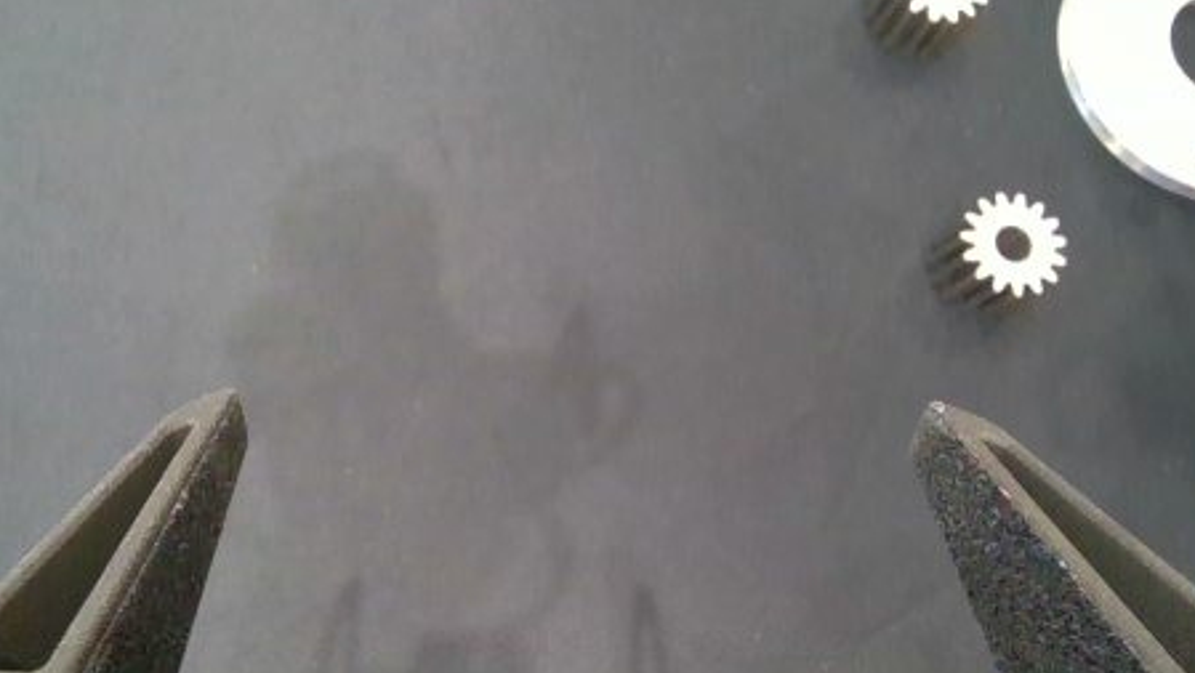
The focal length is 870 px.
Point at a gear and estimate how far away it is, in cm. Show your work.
Pixel: (996, 264)
Edges: (967, 226), (1041, 294)
Size in the image = sqrt((1041 - 967)^2 + (294 - 226)^2) = 100 px
Physical size ≈ 3.8 cm
Depth = focal length * physical size / size in the image = 870 * 3.8 / 100 = 33.1 cm
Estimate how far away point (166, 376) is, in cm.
32.2
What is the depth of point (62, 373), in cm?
32.0
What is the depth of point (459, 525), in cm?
32.2
